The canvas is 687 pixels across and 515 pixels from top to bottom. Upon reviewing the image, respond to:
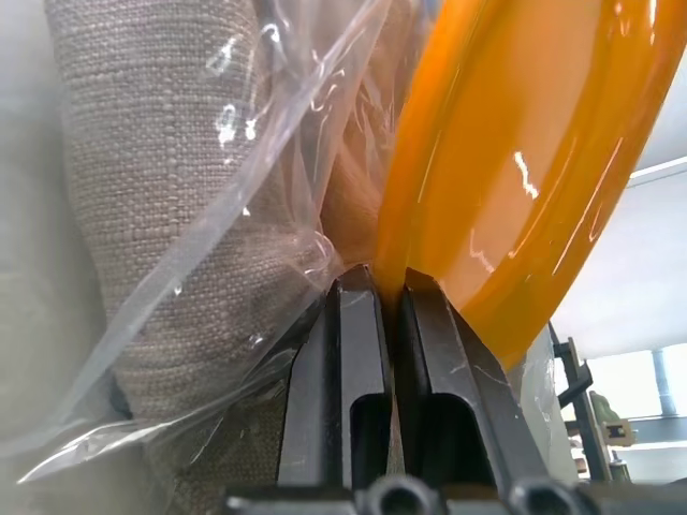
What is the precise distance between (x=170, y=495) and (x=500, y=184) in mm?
136

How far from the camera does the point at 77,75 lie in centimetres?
7.6

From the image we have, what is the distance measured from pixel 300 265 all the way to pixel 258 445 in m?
0.038

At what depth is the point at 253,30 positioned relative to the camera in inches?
3.40

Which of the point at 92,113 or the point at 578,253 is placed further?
the point at 578,253

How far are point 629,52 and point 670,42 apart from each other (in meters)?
0.014

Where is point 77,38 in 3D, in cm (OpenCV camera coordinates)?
(-4.8, -4.1, 7.6)

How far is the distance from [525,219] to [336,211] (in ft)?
0.312

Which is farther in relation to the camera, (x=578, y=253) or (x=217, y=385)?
(x=578, y=253)

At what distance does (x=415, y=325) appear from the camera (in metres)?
0.073

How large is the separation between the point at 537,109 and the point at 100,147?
0.470ft

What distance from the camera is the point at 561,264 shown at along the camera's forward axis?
17.9cm

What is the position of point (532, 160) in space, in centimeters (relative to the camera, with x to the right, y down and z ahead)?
(7.3, -3.8, 16.2)

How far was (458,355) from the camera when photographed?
0.224ft

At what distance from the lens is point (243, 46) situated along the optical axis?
0.277ft

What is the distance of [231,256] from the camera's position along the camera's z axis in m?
0.075

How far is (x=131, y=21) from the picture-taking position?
0.251ft

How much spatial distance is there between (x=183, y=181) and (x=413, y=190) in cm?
4.2

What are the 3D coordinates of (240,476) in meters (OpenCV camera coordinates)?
(-0.020, 0.043, 0.083)

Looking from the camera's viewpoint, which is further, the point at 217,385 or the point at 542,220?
the point at 542,220

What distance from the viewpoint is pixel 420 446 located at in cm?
6.6
